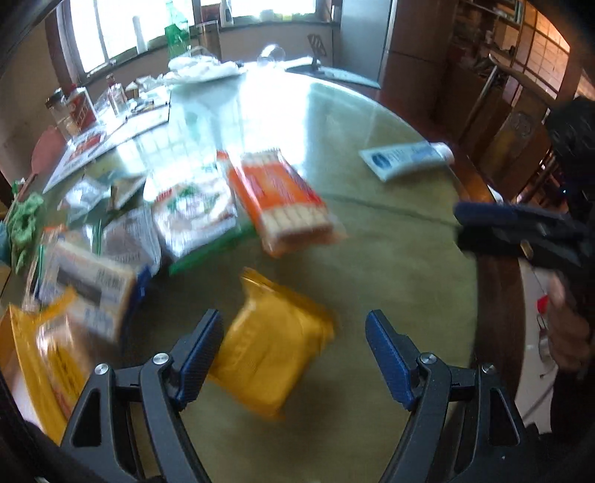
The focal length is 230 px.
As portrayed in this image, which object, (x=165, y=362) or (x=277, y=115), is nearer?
(x=165, y=362)

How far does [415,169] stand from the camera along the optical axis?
263mm

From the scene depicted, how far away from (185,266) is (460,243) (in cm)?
17.7

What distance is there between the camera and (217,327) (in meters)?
0.103

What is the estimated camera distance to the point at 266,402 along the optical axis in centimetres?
9.6

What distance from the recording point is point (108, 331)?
0.381 ft

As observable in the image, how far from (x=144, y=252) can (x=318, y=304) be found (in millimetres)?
149

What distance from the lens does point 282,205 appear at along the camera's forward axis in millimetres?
161

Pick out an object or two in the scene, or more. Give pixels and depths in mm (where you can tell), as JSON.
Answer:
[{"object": "small yellow snack packet", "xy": [272, 346], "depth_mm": 112}, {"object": "orange cracker pack", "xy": [283, 201], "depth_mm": 164}, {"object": "green-and-white biscuit pack", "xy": [193, 212], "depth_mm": 173}, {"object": "larger yellow bag", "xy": [37, 357]}, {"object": "white-and-blue pack", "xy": [89, 290]}]

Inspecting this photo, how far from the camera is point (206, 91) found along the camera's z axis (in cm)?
37.9

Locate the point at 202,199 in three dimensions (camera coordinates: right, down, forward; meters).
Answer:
(-0.078, -0.044, 0.180)

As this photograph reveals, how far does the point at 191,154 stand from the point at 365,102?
13.02 inches

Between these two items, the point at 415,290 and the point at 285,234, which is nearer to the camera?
the point at 285,234

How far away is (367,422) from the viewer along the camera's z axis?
13.5 cm

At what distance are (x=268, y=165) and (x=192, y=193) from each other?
0.071 meters

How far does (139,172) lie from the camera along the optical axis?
239mm

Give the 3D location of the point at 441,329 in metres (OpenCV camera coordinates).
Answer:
(0.136, 0.072, 0.171)

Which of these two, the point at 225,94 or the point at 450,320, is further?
the point at 225,94
